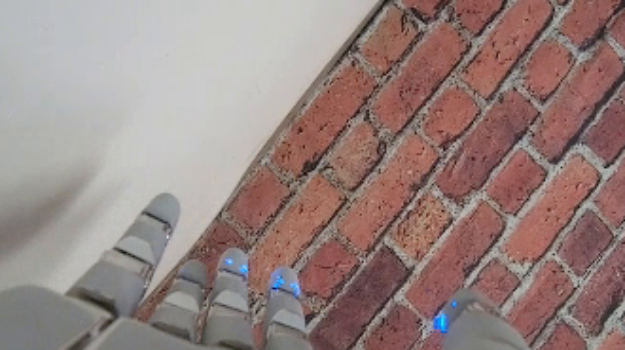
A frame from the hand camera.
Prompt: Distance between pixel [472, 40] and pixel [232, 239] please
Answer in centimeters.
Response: ~45.6cm

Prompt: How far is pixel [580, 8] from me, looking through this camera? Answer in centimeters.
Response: ~73.2cm

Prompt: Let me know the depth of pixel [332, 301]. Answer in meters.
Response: ~0.607m

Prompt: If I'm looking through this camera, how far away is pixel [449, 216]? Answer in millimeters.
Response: ~647mm

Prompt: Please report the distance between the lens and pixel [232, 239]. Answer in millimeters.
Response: ~604mm

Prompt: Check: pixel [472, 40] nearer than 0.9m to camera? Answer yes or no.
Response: yes

